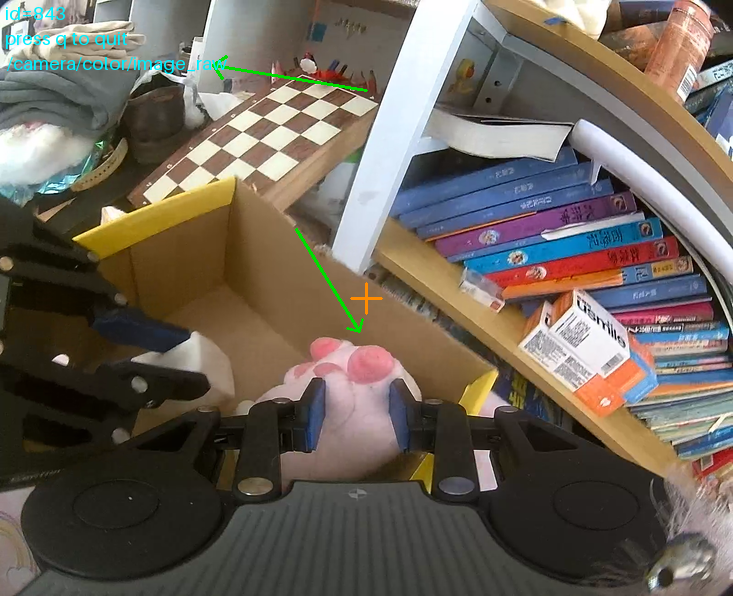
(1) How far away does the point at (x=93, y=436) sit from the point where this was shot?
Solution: Approximately 7.8 cm.
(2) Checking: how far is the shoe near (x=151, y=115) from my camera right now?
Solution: Close to 29.8 cm.
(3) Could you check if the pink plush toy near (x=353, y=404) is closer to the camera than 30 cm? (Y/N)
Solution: Y.
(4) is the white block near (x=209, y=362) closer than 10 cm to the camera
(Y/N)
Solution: N.
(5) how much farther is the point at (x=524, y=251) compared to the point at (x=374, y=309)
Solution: by 11.7 cm
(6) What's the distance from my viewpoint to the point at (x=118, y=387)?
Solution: Approximately 10.1 cm.
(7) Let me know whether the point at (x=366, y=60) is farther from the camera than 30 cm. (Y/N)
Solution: Y.
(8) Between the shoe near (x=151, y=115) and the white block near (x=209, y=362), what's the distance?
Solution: My estimate is 32.1 cm.
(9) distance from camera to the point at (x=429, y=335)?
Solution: About 20.2 cm from the camera.
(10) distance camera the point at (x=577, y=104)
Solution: Around 35.1 cm.
